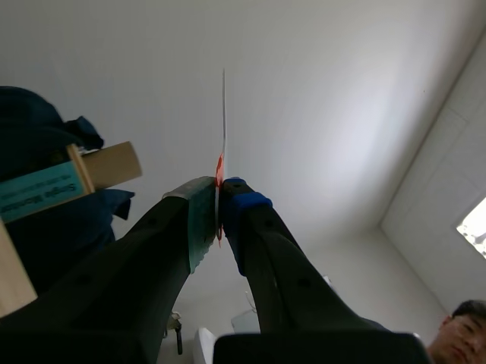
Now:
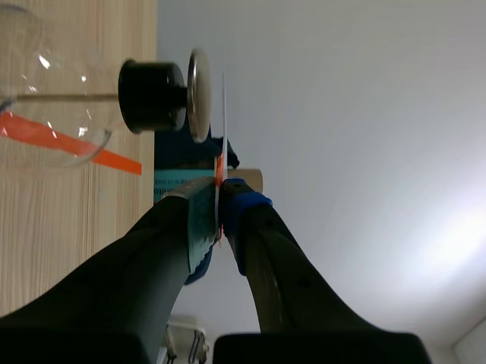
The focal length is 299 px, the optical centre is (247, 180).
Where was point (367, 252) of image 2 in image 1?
[286, 177]
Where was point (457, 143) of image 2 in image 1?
[330, 51]
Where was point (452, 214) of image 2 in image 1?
[346, 118]
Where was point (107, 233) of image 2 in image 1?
out of view
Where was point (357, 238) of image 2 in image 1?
[273, 168]
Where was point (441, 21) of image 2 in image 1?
out of view
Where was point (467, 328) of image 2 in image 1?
[385, 208]
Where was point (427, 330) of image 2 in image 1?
[356, 222]
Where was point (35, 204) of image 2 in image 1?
out of view
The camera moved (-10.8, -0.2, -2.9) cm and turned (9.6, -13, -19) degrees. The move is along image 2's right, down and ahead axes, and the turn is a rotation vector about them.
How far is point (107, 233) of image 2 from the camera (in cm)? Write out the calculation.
Same point in image 1: out of view, so can't triangulate
Estimated depth: about 36.0 cm
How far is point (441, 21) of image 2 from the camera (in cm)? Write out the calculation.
Same point in image 1: out of view, so can't triangulate
Estimated depth: about 85.9 cm
